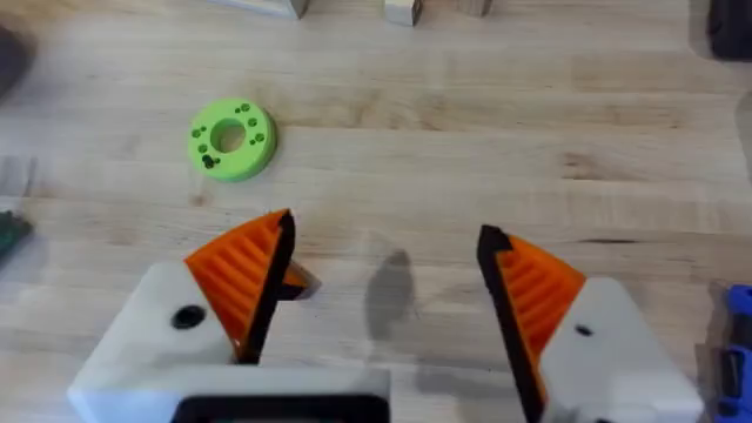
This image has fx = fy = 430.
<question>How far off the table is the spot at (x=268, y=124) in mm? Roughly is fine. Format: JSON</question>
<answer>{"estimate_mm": 17}</answer>
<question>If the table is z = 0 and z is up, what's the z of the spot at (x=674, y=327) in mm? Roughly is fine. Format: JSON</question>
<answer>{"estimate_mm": 0}</answer>
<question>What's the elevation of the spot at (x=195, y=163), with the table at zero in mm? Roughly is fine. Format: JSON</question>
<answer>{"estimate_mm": 19}</answer>
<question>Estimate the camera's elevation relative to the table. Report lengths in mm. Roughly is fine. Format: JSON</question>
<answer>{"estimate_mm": 412}</answer>
